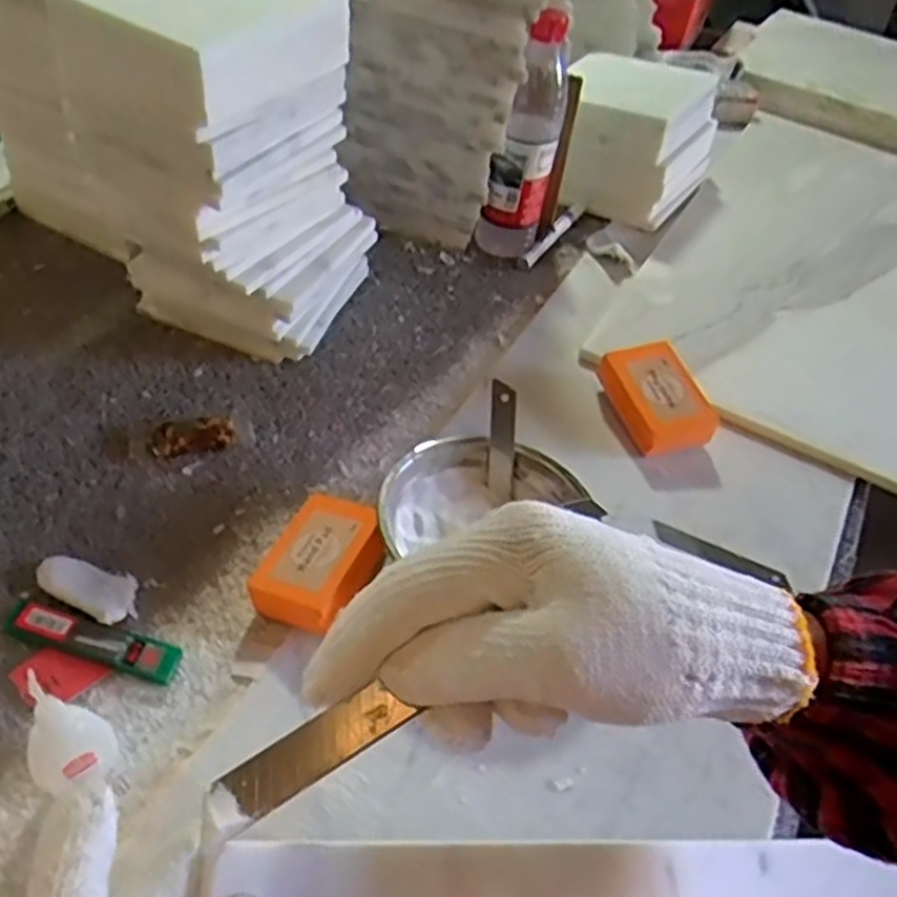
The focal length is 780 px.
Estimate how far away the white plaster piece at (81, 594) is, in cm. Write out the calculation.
Endpoints: (35, 575), (135, 605)
True span ≈ 7.0 cm
Span in the image = √((135 - 35)² + (605 - 575)²) = 104 px
Distance = focal length · true span / span in the image = 780 · 7.0 / 104 = 52.5 cm
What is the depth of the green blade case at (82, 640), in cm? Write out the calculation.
Endpoints: (10, 613), (176, 674)
True span ≈ 11.5 cm
Span in the image = √((176 - 10)² + (674 - 613)²) = 177 px
Distance = focal length · true span / span in the image = 780 · 11.5 / 177 = 50.7 cm
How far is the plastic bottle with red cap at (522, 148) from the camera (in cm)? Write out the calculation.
Endpoints: (560, 8), (497, 257)
True span ≈ 25.3 cm
Span in the image = √((560 - 497)² + (257 - 8)²) = 257 px
Distance = focal length · true span / span in the image = 780 · 25.3 / 257 = 76.8 cm
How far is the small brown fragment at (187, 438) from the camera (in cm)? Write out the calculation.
Endpoints: (148, 444), (235, 430)
True span ≈ 7.1 cm
Span in the image = √((235 - 148)² + (444 - 430)²) = 88 px
Distance = focal length · true span / span in the image = 780 · 7.1 / 88 = 62.9 cm
